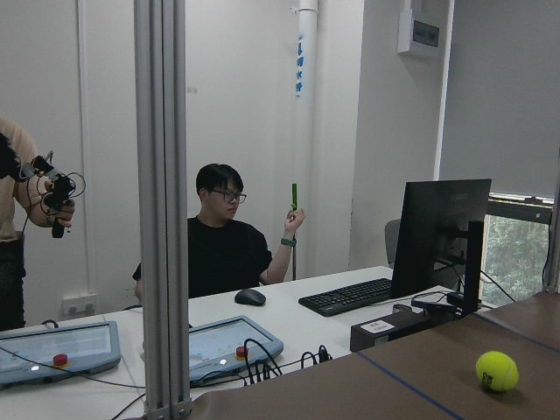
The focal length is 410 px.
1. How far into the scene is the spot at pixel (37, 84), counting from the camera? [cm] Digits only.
214.4
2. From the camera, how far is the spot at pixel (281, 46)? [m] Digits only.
2.779
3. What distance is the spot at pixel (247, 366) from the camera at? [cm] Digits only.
88.7
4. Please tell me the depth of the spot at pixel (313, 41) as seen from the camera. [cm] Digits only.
261.2
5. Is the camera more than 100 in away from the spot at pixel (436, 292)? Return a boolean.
false
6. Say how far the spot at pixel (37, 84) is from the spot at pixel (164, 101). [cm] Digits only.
201.6
